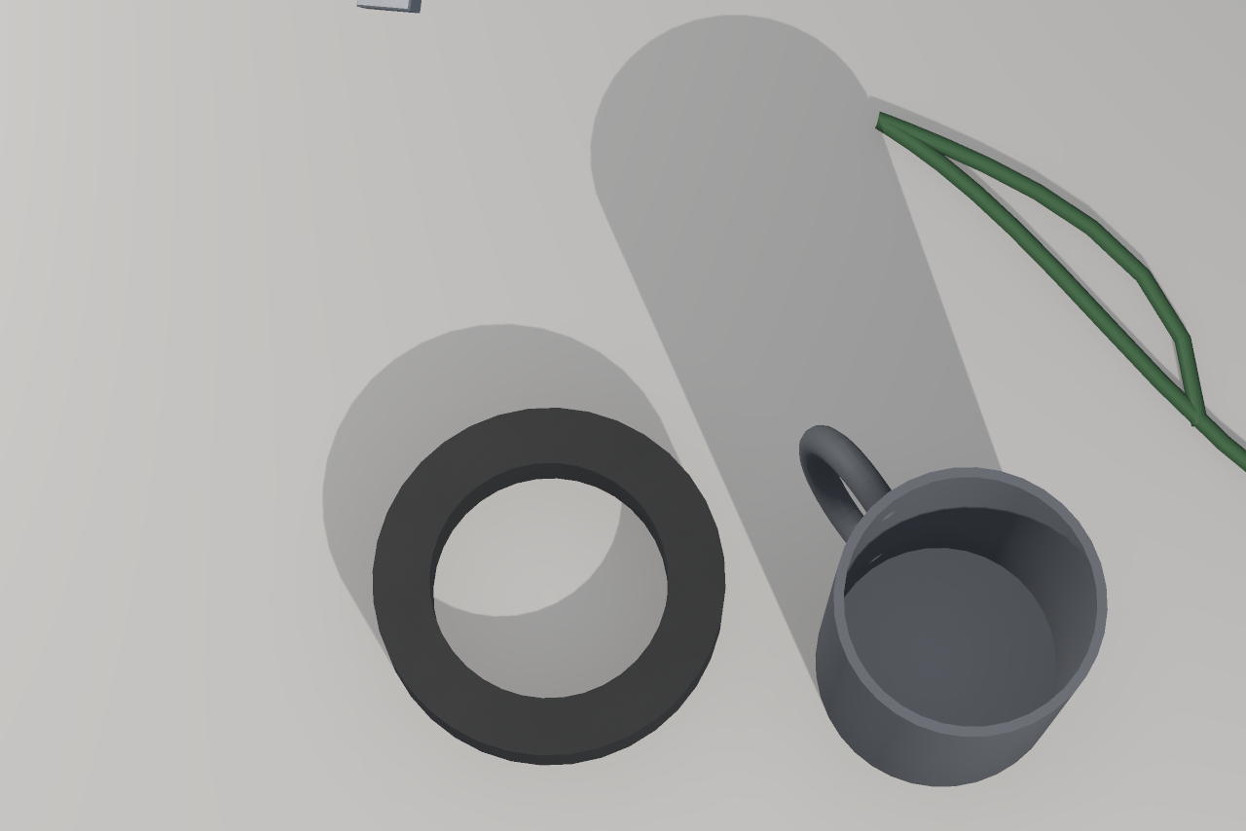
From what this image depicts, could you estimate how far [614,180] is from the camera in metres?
1.246

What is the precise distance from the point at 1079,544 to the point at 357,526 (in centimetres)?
24.9

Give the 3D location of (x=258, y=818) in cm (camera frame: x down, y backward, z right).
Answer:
(12.9, -119.9, -11.7)

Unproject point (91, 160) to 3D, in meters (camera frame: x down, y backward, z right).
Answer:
(-0.085, -1.248, -0.177)

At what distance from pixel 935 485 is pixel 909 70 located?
0.197m

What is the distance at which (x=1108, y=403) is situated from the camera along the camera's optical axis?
1.229m

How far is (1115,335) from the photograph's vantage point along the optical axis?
1228 millimetres

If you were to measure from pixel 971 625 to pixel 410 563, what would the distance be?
0.182m

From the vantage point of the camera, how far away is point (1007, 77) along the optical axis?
125.4cm

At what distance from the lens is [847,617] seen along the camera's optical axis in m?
1.209

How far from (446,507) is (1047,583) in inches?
7.57

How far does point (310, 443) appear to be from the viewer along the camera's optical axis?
4.024ft

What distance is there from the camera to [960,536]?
3.914ft

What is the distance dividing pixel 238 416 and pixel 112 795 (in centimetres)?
13.0

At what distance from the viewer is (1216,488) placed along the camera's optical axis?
122.2cm

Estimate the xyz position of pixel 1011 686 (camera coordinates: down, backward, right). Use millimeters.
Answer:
(87, -1204, 125)

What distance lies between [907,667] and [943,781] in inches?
1.58

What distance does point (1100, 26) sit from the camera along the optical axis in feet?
4.126
